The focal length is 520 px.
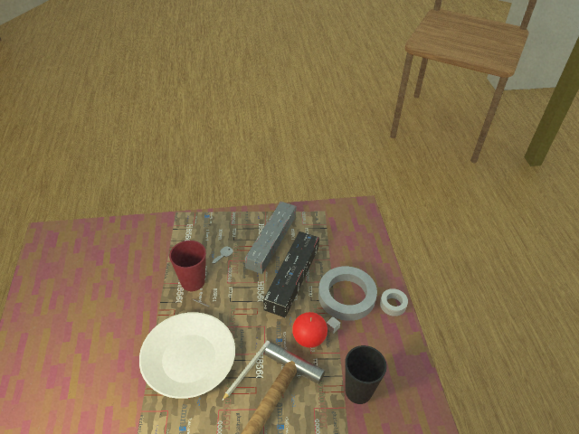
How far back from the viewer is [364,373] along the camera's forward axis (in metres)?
0.90

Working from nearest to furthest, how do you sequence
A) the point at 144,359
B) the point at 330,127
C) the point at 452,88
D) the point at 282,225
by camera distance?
1. the point at 144,359
2. the point at 282,225
3. the point at 330,127
4. the point at 452,88

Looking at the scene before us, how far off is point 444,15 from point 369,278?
5.555ft

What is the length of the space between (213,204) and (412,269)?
82.2 centimetres

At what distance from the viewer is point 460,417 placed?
1509 mm

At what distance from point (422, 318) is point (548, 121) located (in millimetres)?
1046

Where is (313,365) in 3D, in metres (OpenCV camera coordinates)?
(0.042, 0.262, 0.907)

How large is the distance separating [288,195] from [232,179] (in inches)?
9.99

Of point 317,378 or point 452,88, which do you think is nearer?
point 317,378

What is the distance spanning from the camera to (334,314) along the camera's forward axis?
1.00 metres

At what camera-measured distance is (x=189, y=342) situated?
0.96 m

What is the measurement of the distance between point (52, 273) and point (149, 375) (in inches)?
13.38

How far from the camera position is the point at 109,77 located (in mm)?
2732

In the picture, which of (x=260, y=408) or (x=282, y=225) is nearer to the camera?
(x=260, y=408)

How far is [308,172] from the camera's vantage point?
7.355ft

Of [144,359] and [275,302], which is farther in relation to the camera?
[275,302]

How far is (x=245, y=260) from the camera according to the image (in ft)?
3.49

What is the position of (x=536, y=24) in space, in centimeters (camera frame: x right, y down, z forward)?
(117.8, -91.9, 246.6)

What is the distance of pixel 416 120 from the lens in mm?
2521

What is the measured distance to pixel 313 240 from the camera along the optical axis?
3.582 feet

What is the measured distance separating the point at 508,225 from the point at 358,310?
1297 mm

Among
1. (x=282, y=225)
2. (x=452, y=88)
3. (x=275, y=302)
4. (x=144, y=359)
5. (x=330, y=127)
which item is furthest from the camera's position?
(x=452, y=88)

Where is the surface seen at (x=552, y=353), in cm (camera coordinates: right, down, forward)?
(84.6, 43.8, 166.1)
